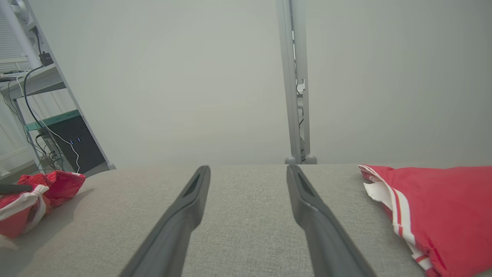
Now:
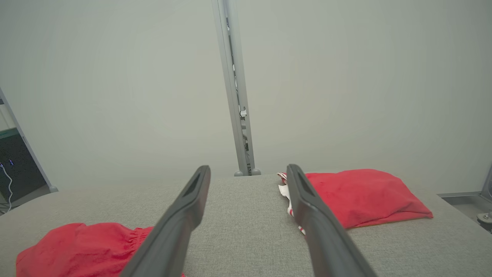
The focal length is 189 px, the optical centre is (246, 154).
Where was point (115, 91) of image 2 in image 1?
[161, 69]
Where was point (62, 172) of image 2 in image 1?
[117, 151]
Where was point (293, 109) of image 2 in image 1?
[366, 82]
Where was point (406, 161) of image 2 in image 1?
out of view
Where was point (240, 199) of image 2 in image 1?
hidden
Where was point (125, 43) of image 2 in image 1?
[170, 13]
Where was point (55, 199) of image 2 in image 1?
[106, 179]
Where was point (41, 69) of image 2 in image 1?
[93, 48]
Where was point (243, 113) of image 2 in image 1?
[300, 89]
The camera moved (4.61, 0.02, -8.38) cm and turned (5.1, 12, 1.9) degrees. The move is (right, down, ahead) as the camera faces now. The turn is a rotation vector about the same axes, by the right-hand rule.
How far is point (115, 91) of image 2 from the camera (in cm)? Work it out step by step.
Same point in image 1: (161, 69)
Lens distortion: small
With the camera's turn undone = (161, 69) rotated by (-5.1, -12, -1.9) degrees = (109, 83)
Disparity in y = 83 - 91 = -8 px, too small to triangulate
Depth by eye ~ 70.2 cm
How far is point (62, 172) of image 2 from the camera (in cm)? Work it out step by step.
Same point in image 1: (117, 151)
Lens distortion: too large to triangulate
Depth by eye ~ 85.5 cm
